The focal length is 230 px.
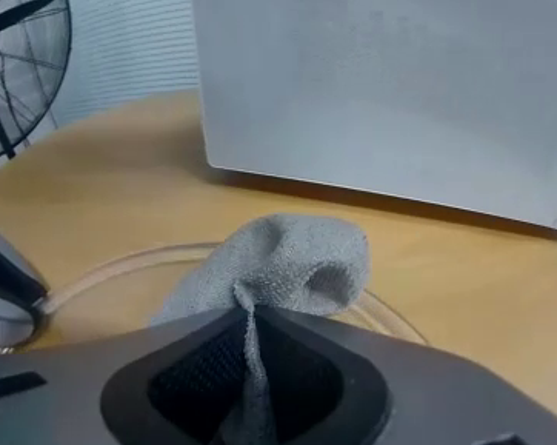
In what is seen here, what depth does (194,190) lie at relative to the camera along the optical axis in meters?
0.21

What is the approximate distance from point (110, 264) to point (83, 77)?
1013mm

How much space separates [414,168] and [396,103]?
54mm

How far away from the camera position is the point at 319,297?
12.0cm

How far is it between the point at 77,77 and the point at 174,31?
19.60 inches

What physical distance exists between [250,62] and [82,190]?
0.22m

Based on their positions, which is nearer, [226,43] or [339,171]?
[226,43]

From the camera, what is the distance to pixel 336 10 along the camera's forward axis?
0.10 metres

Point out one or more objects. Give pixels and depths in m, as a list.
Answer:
- cloth [277, 260]: 0.110 m

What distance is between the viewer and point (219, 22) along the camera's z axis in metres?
0.12

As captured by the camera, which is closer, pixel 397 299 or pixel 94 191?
pixel 397 299

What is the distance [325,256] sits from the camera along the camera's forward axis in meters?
0.11

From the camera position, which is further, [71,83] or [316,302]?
[71,83]

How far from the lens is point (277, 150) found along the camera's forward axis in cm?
17.7

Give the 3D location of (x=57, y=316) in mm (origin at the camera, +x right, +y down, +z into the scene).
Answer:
(-132, 63, 103)

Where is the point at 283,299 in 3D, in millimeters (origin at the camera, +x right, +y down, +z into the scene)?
(3, 38, 113)

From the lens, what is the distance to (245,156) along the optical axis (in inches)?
7.31

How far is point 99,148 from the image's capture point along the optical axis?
27.1 cm
